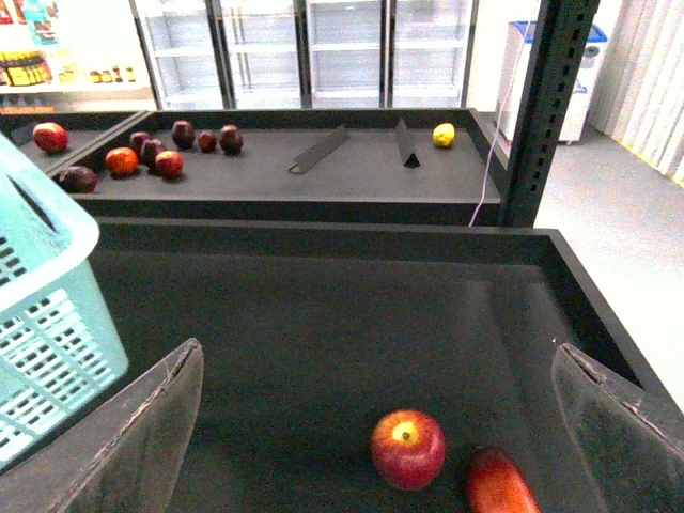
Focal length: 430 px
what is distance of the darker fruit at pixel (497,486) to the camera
43 cm
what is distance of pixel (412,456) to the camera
45 cm
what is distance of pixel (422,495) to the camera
45 cm
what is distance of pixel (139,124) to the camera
140 cm
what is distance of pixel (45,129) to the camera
135 cm
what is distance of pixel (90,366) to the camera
39 cm
